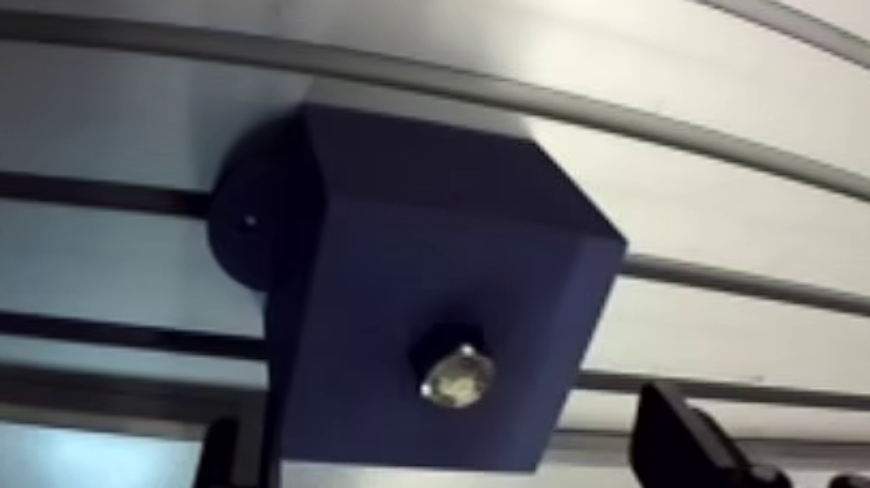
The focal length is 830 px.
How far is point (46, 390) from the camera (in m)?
0.277
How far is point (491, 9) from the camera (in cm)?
22.3
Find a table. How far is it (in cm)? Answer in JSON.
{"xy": [56, 11], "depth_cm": 20.9}
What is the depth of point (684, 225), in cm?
26.7
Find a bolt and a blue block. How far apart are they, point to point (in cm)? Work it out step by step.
Bolt: pixel (455, 373), depth: about 19.4 cm
Blue block: pixel (369, 255), depth: about 18.3 cm
Difference in the image plane: about 3.4 cm
Depth difference = 19.4 - 18.3 = 1.1 cm
Total distance = sqrt(difference in the image plane^2 + depth difference^2) = sqrt(3.4^2 + 1.1^2) = 3.6 cm
